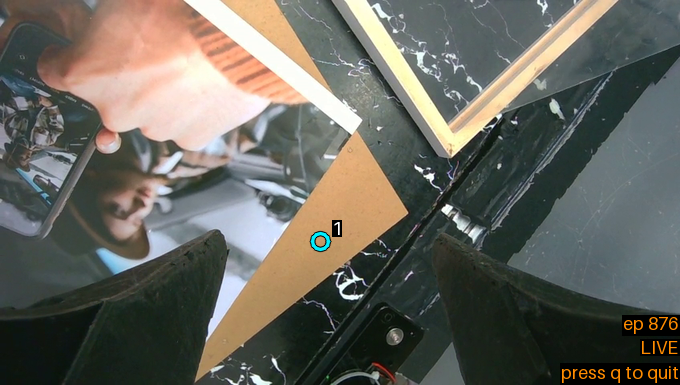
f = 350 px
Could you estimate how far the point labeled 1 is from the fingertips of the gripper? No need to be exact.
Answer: roughly 7 inches
